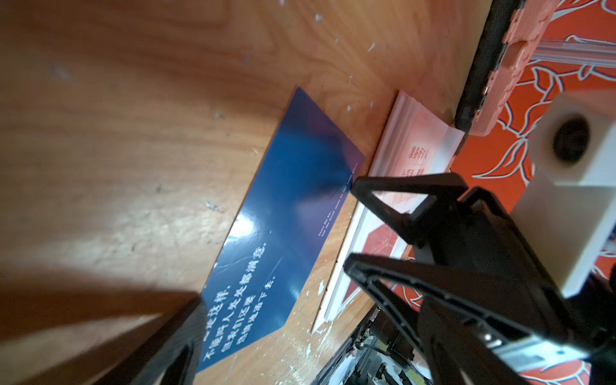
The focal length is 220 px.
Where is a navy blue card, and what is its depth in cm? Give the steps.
Location: (313, 159)
Edge pixels: (217, 361), (331, 121)
Span in the image = √((331 − 217)² + (361 − 121)²) = 266 px
True span ≈ 14.0 cm
Distance from the camera = focal length × true span ÷ span in the image = 220 × 14.0 ÷ 266 = 11.6 cm
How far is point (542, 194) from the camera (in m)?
0.128
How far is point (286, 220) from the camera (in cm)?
11.8
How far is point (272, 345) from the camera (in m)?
0.172
